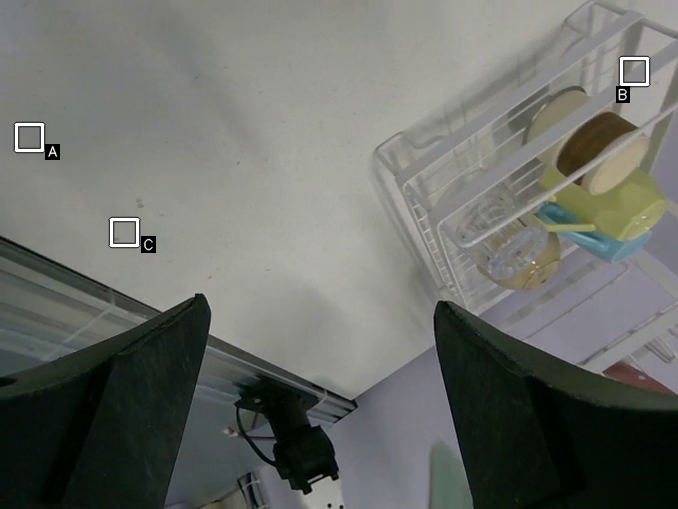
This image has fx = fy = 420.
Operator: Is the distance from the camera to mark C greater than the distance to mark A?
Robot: Yes.
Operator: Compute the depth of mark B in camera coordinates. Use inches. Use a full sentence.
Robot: Measured from the camera, mark B is 13.4 inches away.
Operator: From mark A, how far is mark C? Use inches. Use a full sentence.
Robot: The actual distance between mark A and mark C is close to 4.0 inches.
